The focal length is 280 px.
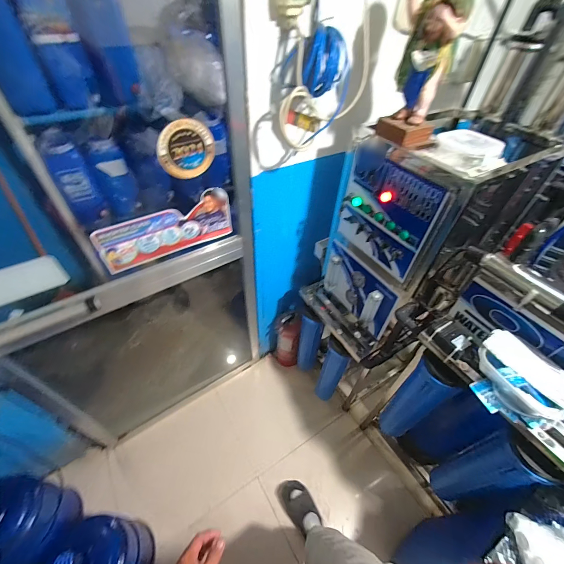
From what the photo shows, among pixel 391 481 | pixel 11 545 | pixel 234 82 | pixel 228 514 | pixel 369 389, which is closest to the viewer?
pixel 234 82

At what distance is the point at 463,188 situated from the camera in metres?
0.628

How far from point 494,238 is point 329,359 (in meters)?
0.811

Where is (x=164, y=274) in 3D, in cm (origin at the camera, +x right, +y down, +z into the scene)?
(-40.6, -2.6, 96.2)

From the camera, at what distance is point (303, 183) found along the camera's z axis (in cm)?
105.7

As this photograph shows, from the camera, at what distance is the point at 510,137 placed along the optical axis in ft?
2.832

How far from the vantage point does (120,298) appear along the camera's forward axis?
915mm

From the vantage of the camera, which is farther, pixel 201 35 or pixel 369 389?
pixel 369 389

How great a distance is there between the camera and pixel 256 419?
1.496m

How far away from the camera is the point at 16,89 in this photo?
1.072 m

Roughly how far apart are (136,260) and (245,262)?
0.407m

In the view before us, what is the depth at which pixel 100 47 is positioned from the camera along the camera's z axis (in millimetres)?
1116

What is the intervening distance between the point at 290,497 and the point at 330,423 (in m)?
0.392

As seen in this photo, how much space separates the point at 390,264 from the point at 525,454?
0.546m

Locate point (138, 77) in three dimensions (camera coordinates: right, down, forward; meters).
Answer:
(-0.638, -0.910, 1.244)

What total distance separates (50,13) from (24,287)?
100.2 cm

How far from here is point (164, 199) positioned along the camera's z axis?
1600 mm

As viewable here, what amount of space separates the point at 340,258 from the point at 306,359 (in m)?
0.629

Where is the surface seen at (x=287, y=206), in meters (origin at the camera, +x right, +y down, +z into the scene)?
(0.021, -0.291, 1.083)

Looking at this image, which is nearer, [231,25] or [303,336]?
[231,25]

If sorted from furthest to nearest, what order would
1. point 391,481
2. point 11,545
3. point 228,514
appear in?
point 391,481
point 228,514
point 11,545

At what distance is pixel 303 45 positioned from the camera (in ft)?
2.151
